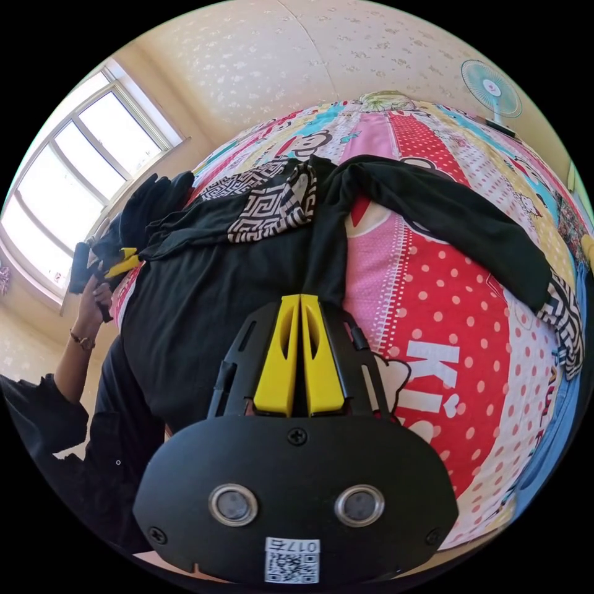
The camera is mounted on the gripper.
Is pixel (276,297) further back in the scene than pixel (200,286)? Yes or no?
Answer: No
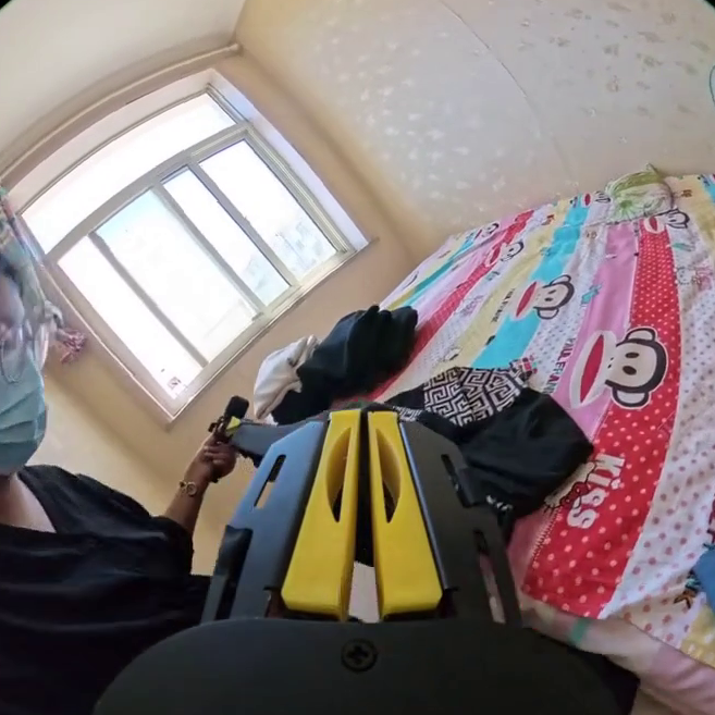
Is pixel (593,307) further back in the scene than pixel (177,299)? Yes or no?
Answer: No
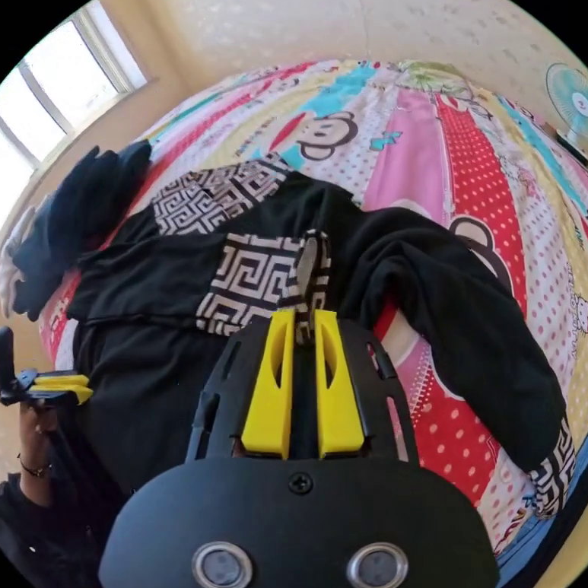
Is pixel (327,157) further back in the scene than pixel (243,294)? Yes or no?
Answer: Yes
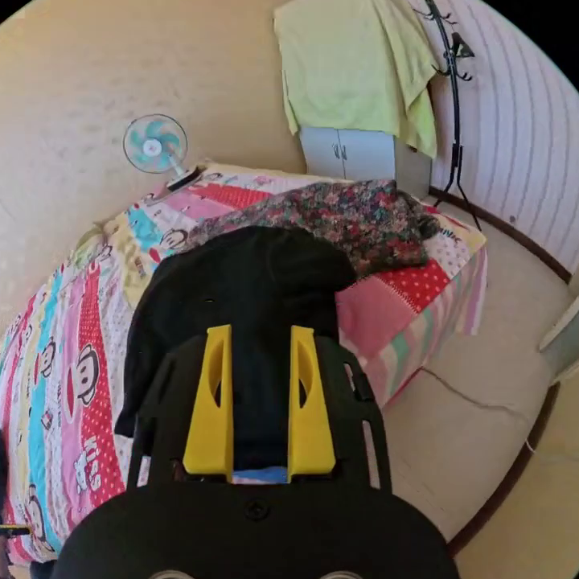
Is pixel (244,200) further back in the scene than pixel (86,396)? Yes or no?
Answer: Yes
